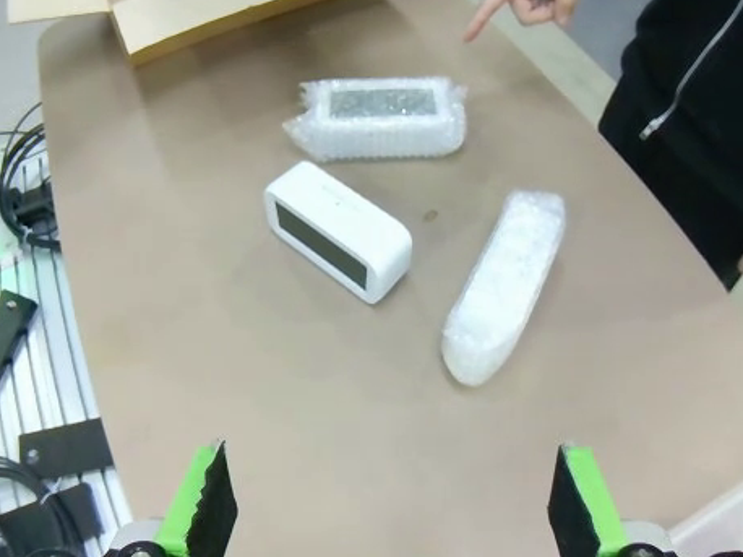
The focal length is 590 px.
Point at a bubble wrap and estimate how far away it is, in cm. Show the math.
Position in the image: (487, 319)
Edges: (472, 271), (535, 302)
Size in pixels = √((535 - 472)² + (302 - 271)²) = 70 px
Real size ≈ 5.4 cm
Depth = focal length × real size / size in pixels = 590 × 5.4 / 70 = 45.5 cm
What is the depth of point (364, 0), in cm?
75.3
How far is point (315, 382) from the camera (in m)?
0.490
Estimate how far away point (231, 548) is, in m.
0.423
